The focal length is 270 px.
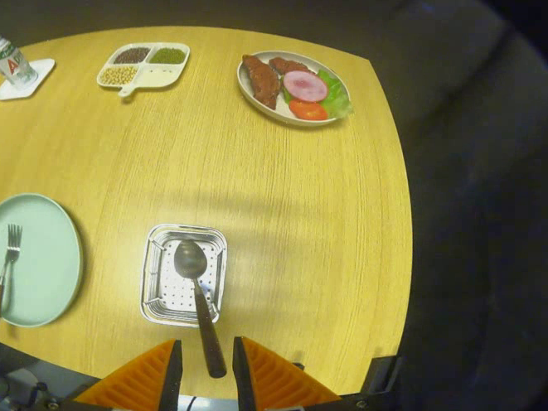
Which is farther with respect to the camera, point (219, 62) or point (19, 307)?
point (219, 62)

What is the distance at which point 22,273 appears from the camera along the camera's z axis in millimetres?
240

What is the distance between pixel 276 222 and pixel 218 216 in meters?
0.08

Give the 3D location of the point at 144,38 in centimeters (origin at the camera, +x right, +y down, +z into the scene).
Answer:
(-24.3, -44.1, 44.5)

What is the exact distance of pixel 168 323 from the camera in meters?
0.24

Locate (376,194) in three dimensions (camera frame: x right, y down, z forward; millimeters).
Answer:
(166, -24, 415)

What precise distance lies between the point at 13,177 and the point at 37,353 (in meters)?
0.32

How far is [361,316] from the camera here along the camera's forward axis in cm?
34.4

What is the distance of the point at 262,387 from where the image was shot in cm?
8.4

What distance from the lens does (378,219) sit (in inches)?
15.75

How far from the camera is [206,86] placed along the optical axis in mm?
417

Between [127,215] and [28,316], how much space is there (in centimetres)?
22.2

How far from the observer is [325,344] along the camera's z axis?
319 millimetres

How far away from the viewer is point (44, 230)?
10.55 inches

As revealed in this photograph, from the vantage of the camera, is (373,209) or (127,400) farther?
(373,209)

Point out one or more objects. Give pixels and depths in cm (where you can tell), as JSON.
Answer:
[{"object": "wire cutlery holder", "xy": [157, 303]}, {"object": "plate", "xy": [50, 258], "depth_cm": 26.0}]

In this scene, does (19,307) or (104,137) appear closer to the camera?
(19,307)

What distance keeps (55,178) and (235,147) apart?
0.27 meters
